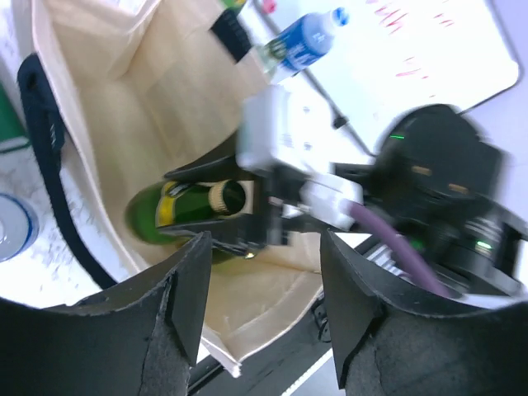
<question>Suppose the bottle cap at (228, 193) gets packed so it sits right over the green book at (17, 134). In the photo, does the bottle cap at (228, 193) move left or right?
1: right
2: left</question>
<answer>2</answer>
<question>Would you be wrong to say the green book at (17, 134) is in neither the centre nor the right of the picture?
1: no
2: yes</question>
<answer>1</answer>
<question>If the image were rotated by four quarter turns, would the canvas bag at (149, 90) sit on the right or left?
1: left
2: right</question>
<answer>1</answer>
